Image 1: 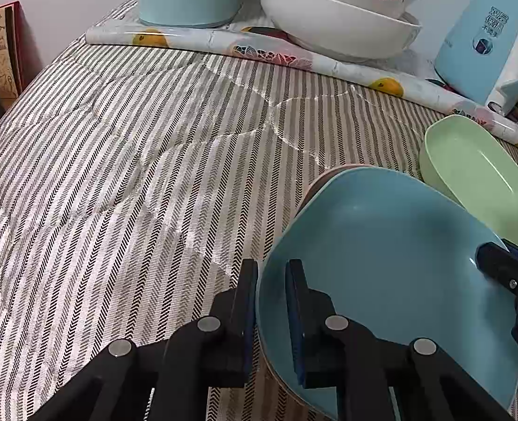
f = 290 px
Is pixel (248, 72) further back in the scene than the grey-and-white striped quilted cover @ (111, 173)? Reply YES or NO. YES.
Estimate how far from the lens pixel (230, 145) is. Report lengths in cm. 19.5 centimetres.
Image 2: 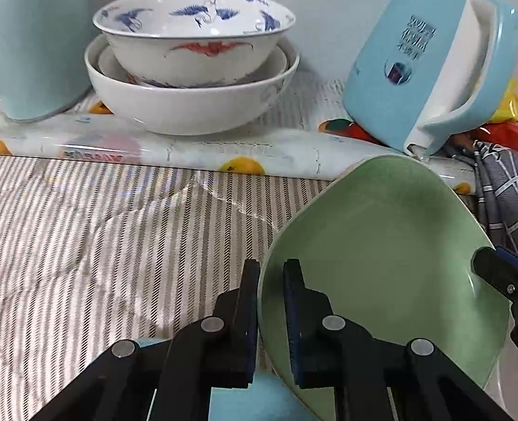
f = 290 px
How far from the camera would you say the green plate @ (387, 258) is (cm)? 15.2 centimetres.
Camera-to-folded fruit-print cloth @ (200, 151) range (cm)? 22.4 centimetres.
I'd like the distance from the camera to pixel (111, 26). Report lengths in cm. 19.3 centimetres.
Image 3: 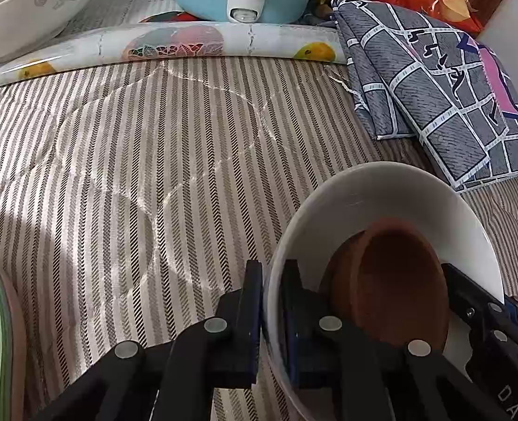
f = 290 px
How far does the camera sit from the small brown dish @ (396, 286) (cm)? 12.3 centimetres.
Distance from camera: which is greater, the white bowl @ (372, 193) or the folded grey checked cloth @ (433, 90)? The folded grey checked cloth.
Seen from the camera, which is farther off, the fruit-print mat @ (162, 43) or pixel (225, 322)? The fruit-print mat @ (162, 43).
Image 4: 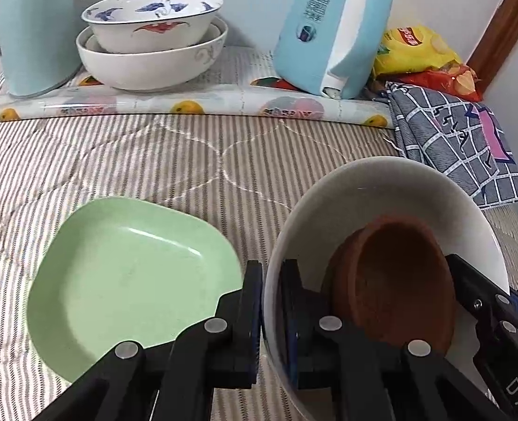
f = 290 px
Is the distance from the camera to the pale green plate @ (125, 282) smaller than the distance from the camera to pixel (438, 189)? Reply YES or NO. NO.
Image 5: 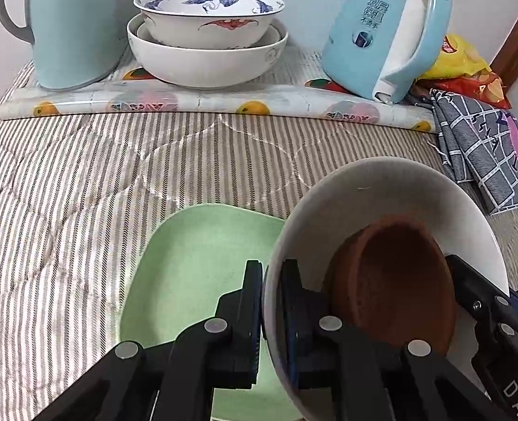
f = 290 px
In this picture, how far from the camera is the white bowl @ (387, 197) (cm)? 12.8 centimetres.
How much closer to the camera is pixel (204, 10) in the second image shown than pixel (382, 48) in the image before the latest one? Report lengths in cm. 11.5 centimetres.
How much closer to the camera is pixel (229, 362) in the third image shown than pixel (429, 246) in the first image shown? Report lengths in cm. 8.4 centimetres.
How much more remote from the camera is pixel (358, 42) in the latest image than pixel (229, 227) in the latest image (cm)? 10.0 centimetres.
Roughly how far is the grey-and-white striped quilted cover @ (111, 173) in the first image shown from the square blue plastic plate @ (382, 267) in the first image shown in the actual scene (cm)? 17.5 centimetres.
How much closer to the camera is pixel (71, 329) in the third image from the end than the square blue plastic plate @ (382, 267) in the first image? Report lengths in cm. 3.0 centimetres.
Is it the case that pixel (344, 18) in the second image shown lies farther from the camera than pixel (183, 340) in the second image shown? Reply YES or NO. YES.
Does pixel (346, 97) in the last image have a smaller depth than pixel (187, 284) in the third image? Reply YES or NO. NO.
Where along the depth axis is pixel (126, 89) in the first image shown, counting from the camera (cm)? 21.2 centimetres.
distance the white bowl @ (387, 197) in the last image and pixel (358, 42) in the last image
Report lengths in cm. 29.0 centimetres.
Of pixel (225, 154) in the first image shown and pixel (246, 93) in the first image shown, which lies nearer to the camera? Pixel (225, 154) in the first image shown.
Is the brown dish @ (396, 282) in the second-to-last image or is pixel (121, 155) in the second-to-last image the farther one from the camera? Pixel (121, 155) in the second-to-last image.
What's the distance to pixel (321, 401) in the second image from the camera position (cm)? 9.9 centimetres.
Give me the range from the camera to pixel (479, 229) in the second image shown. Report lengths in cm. 13.9 centimetres.
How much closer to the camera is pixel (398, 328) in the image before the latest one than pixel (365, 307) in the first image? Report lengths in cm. 2.3 centimetres.
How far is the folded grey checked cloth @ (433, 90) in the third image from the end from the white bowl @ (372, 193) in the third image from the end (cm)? 11.1 centimetres.
